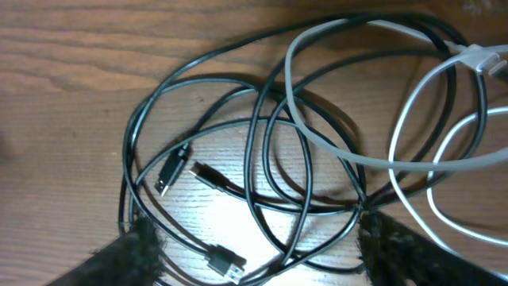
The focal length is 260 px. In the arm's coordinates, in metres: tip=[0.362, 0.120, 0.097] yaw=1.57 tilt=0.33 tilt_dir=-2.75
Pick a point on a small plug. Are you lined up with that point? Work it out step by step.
Small plug: at (171, 169)
Where the gripper would land: (269, 173)
Offset right in the picture ≈ -0.077 m
Offset up in the picture ≈ 0.000 m
Picture right, in the arm's axes = (cos(yaw), sin(yaw)) = (cos(1.57), sin(1.57)) = (0.001, 1.000)
Picture up, in the arm's axes = (-sin(yaw), cos(yaw)) = (-1.000, 0.001)
Move = offset right × picture right + offset up × picture up = -0.077 × (0.001, 1.000) + 0.000 × (-1.000, 0.001) = (0.000, -0.077) m
New position = tip + move = (0.362, 0.120) + (0.000, -0.077) = (0.362, 0.043) m
Length of the move = √(0.000² + (-0.077)²) = 0.077 m
Lined up (within 0.02 m)? 0.077 ≥ 0.02, so no
